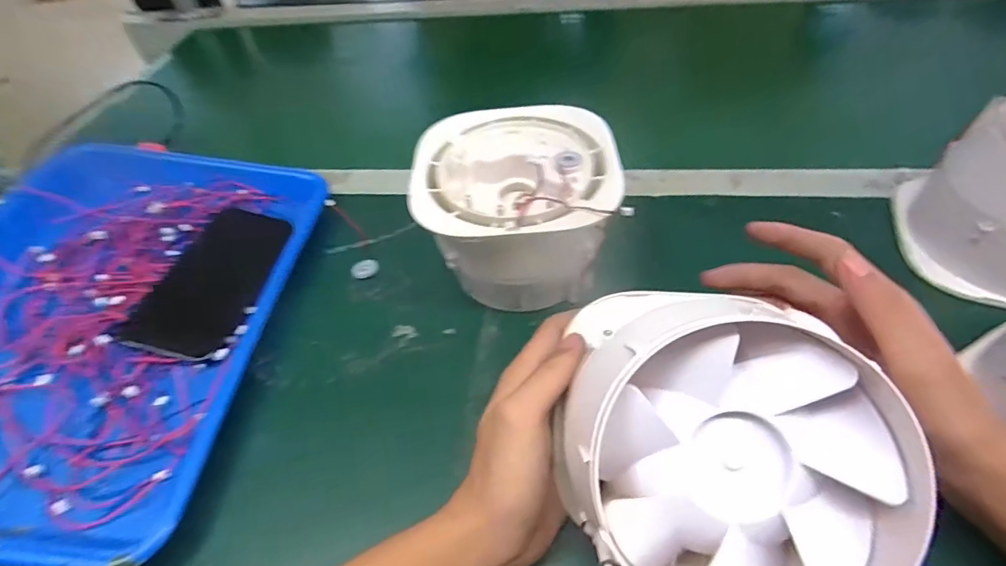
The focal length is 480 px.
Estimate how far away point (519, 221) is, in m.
0.313
